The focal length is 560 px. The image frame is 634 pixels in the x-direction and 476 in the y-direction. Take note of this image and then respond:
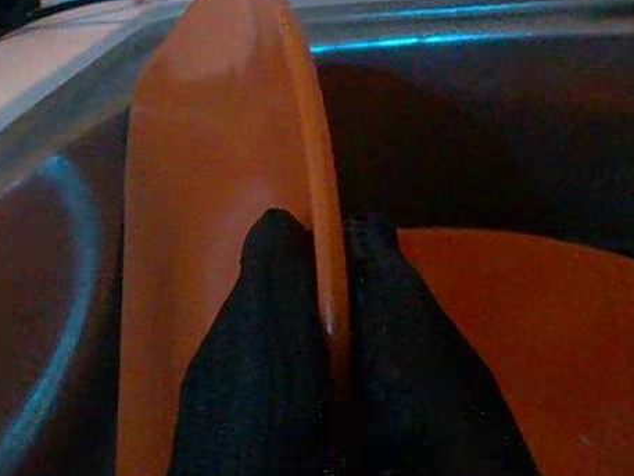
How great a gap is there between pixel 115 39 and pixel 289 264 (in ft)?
0.97

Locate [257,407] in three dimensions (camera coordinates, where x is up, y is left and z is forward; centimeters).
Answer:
(-1.8, 0.6, 6.0)

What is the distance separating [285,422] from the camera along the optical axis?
60mm

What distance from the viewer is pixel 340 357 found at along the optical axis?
6.9 centimetres

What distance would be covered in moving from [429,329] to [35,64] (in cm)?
33.2

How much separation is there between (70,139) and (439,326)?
21.0 centimetres

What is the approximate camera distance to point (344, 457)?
0.07 meters

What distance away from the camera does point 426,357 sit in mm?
64

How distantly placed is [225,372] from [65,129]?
0.21 meters

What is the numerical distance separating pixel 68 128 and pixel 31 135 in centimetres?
1.7

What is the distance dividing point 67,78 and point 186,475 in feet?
0.94

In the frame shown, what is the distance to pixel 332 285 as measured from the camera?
72 millimetres

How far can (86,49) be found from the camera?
12.38 inches

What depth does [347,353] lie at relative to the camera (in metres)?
0.07

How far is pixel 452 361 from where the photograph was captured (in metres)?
0.06

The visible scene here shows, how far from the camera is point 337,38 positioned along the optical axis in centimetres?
25.6

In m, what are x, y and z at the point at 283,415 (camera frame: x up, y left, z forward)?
(-0.019, 0.004, 0.060)

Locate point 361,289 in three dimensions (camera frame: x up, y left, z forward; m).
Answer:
(-0.006, -0.006, 0.072)
